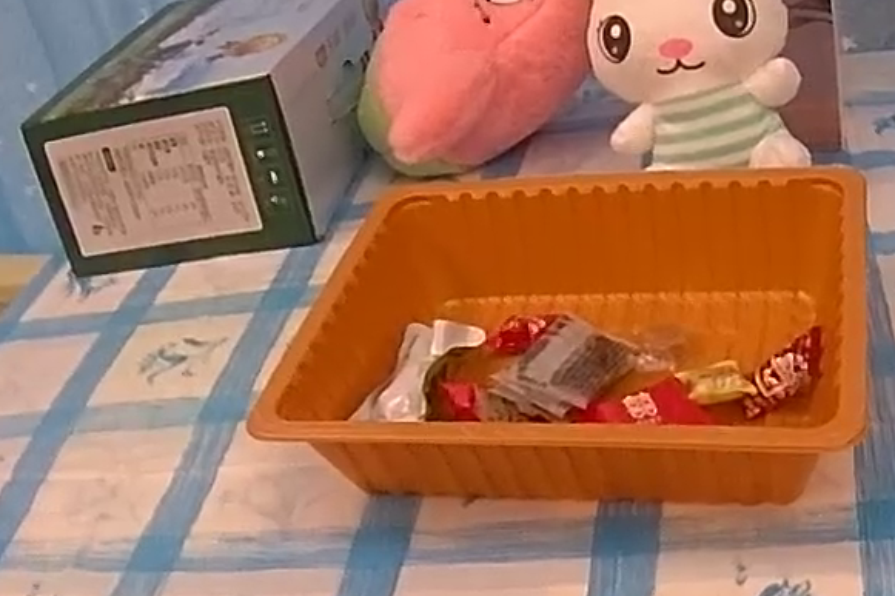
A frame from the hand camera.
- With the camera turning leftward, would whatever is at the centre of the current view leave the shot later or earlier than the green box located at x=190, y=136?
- Earlier.
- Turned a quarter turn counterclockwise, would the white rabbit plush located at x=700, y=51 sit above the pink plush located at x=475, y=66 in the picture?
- Yes.
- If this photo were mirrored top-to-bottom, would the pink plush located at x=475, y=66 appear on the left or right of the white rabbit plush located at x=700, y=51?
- Left.
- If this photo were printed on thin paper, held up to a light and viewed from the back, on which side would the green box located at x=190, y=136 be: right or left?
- Right.
